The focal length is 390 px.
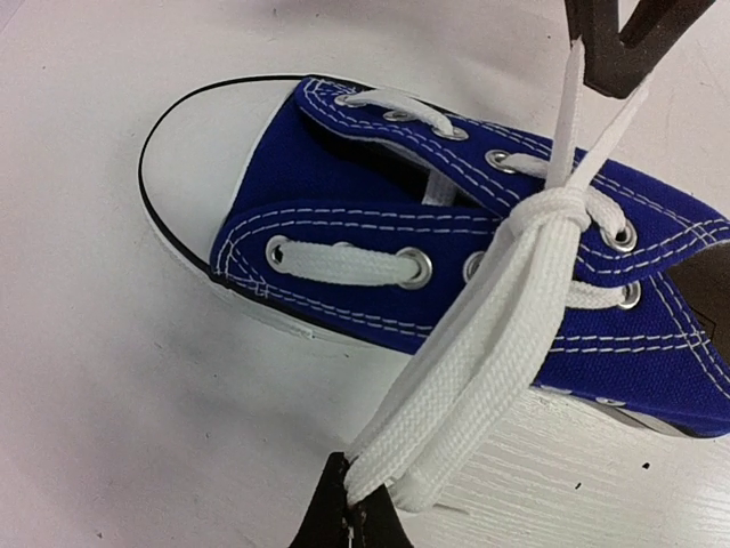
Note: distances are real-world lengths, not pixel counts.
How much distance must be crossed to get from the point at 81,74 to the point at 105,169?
3.47 inches

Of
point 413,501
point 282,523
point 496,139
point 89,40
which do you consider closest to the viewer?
point 413,501

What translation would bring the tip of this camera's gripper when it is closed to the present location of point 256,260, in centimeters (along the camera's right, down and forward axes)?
(-2.7, -5.3, 0.7)

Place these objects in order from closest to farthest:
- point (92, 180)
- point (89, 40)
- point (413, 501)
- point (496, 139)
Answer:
point (413, 501) < point (496, 139) < point (92, 180) < point (89, 40)

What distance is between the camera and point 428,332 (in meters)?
0.087

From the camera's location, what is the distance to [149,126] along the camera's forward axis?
16.5 cm

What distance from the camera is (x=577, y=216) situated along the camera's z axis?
70 millimetres

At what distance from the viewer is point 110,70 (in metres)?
0.179

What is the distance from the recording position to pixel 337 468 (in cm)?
8.0

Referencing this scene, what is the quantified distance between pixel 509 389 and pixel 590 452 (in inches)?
3.61

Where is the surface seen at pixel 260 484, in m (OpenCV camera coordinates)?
(-0.036, 0.083, 0.130)

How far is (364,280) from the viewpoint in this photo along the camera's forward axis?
0.088 m

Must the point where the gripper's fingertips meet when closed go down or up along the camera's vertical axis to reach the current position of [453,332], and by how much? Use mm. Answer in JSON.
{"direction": "up", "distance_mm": 39}

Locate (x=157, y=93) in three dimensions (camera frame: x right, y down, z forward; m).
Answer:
(-0.101, -0.089, 0.169)

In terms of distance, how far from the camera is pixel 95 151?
168 millimetres

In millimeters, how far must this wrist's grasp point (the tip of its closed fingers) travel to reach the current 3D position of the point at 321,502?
27

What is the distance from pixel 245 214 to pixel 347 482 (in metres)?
0.070

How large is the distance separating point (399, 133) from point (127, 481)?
0.177 m

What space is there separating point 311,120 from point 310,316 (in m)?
0.057

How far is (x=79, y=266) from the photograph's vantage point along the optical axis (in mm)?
157

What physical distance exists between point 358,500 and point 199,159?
0.331 feet

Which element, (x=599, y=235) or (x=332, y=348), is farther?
(x=332, y=348)

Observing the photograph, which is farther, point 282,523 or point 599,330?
point 282,523

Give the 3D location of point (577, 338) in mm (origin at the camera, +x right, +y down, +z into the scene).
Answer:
(48, 16, 74)

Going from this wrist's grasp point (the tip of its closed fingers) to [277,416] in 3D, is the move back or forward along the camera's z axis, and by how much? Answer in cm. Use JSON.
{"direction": "forward", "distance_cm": 4.0}

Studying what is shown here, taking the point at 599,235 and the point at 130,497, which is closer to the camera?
the point at 599,235

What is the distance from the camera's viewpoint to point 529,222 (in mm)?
71
